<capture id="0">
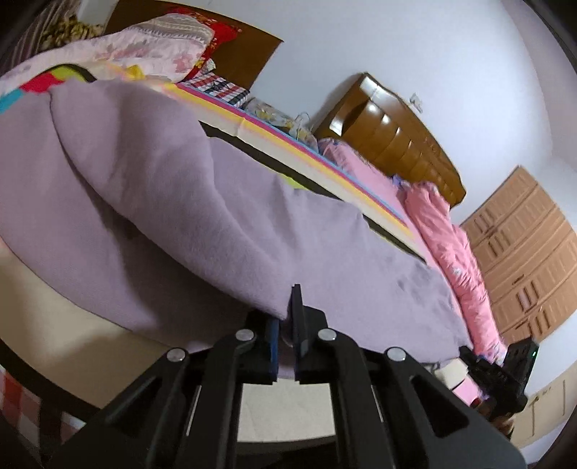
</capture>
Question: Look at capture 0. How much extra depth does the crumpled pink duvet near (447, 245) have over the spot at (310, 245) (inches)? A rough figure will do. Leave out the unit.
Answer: 30

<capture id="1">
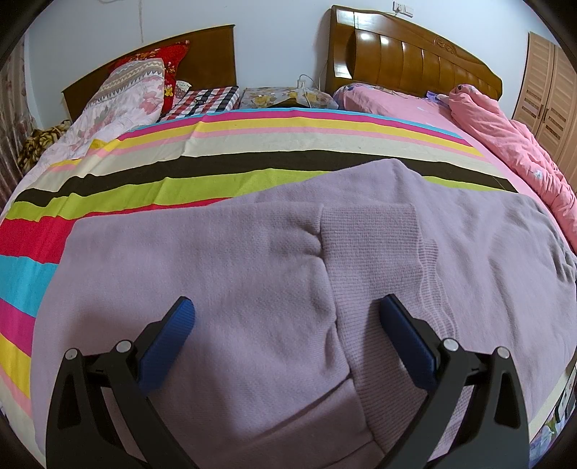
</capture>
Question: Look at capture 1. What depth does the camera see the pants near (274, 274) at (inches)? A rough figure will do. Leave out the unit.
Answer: 4

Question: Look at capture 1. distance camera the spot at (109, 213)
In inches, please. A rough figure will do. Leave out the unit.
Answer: 7

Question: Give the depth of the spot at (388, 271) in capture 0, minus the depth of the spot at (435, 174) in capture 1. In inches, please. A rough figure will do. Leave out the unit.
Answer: 4

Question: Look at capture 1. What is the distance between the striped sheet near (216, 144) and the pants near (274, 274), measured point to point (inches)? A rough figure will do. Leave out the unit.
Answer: 9

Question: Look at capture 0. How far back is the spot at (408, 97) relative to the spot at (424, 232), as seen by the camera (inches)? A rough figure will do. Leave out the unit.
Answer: 8

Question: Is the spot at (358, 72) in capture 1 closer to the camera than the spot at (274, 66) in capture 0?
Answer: Yep.

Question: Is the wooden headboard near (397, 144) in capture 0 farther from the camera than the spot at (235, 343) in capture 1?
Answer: Yep.

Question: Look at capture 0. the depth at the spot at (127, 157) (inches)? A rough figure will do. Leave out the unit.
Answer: 5

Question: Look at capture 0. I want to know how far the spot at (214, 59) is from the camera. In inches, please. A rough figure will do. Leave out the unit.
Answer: 43

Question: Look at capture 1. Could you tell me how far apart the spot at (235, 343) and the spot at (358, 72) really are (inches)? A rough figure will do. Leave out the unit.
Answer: 58

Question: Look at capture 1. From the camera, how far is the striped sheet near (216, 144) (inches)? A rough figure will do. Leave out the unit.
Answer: 10

